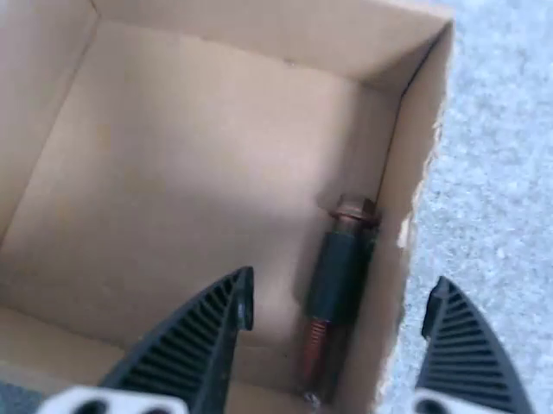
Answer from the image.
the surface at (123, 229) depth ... 16.7 cm
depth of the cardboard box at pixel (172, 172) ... 17.4 cm
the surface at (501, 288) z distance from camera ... 16.6 cm
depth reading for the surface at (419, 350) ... 16.0 cm
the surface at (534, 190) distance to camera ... 17.6 cm
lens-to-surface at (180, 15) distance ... 17.1 cm
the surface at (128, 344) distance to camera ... 15.8 cm
